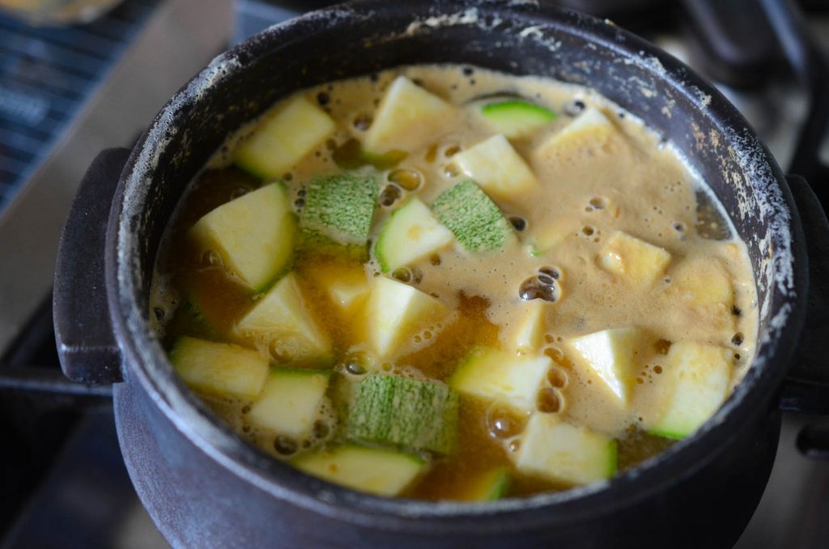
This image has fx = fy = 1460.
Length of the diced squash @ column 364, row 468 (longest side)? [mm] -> 31
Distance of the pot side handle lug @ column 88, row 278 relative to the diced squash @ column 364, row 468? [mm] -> 83
